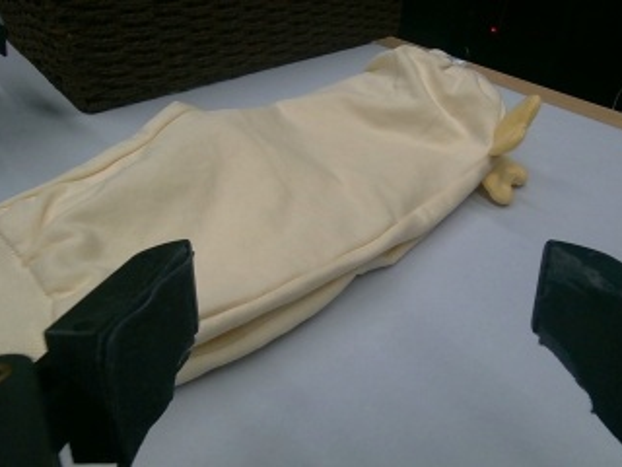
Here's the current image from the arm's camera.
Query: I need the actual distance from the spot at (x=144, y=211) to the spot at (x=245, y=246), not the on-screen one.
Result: ~49 mm
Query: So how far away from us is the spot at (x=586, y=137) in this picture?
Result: ~338 mm
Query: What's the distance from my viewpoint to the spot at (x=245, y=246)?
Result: ~191 mm
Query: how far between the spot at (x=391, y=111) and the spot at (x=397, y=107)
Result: ~5 mm
